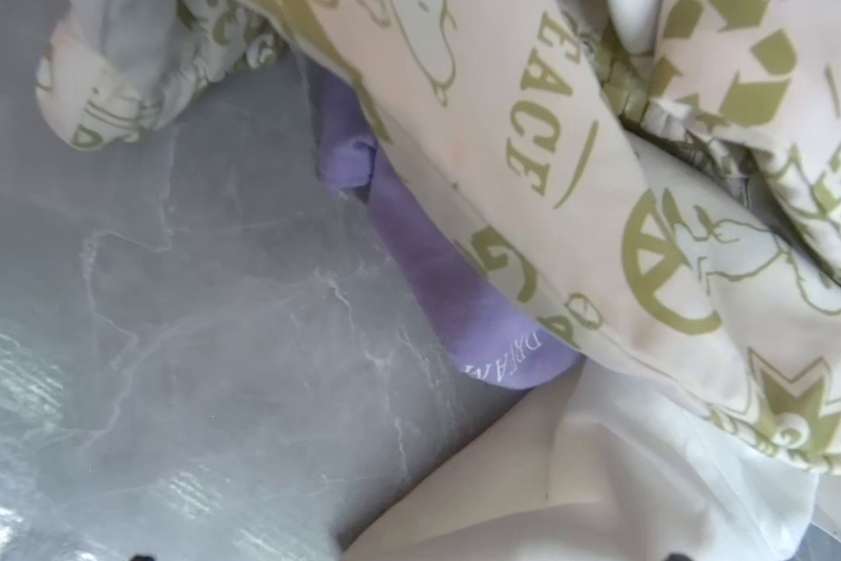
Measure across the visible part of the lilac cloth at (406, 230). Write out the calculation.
Real size ≈ 10.8 cm
Edge pixels: (321, 130), (537, 384)
Size in pixels = √((537 - 321)² + (384 - 130)²) = 333 px
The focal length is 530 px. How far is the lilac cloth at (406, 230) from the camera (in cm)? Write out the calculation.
Depth = focal length × real size / size in pixels = 530 × 10.8 / 333 = 17.2 cm
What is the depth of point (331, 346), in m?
0.188
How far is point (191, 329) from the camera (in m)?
0.169
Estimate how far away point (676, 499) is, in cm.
16.4
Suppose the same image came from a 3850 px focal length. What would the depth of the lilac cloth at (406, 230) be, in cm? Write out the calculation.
Depth = focal length × real size / size in pixels = 3850 × 10.8 / 333 = 124.9 cm
